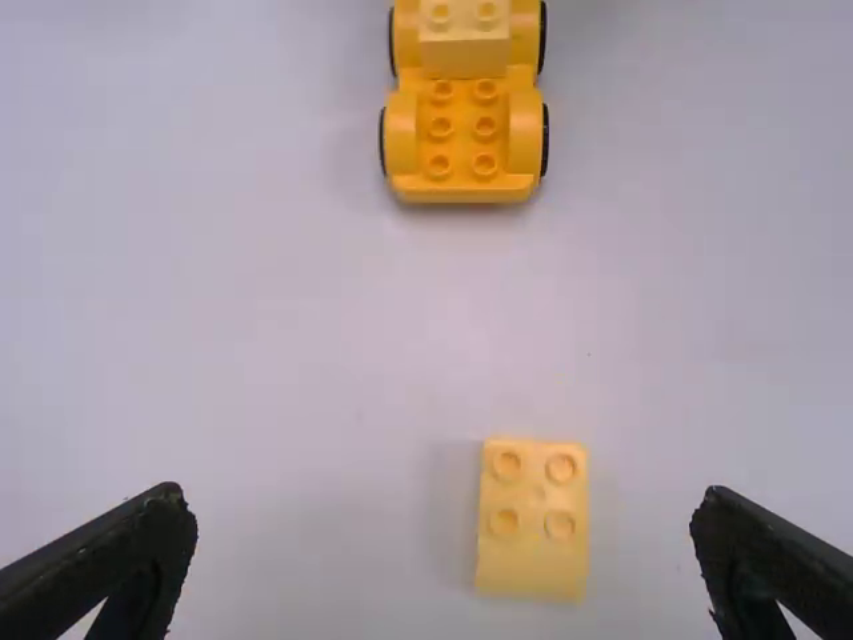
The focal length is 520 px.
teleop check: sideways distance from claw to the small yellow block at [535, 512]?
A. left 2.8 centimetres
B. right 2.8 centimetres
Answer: B. right 2.8 centimetres
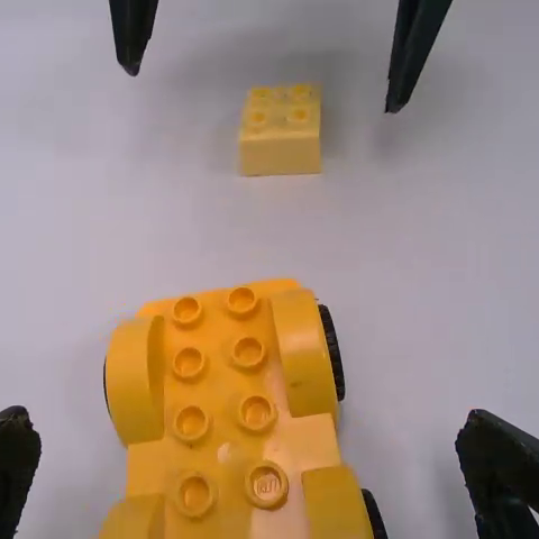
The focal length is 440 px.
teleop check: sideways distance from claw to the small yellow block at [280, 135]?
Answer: Right 1.4 centimetres.
